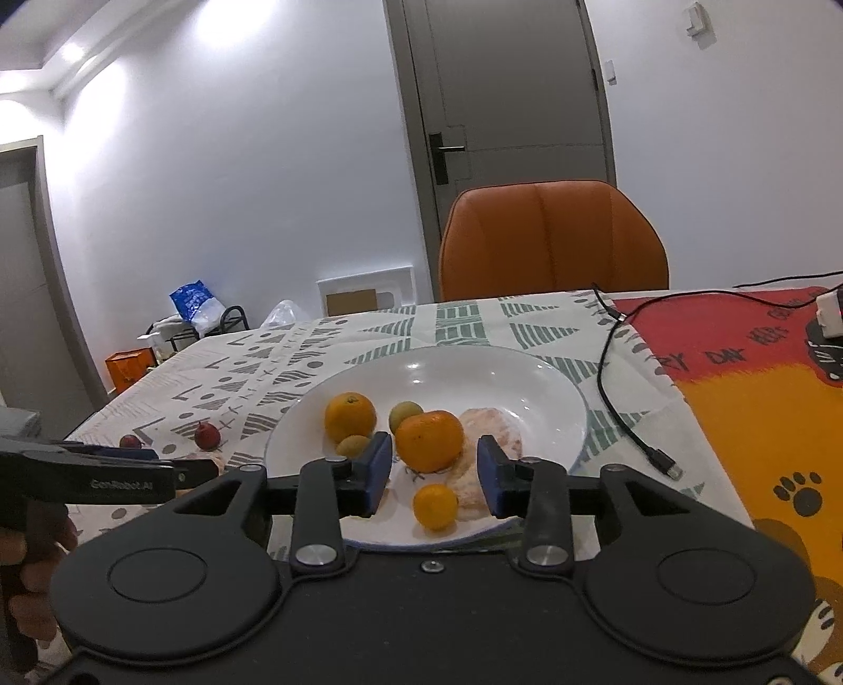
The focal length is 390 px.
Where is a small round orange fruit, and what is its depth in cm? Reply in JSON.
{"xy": [349, 414], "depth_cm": 27.8}
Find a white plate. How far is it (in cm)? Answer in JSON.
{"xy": [452, 379], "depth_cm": 32.4}
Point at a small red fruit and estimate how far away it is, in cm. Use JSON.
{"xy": [206, 436], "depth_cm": 31.0}
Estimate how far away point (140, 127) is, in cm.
154.4
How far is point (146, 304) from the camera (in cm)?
199.8
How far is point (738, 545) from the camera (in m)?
0.047
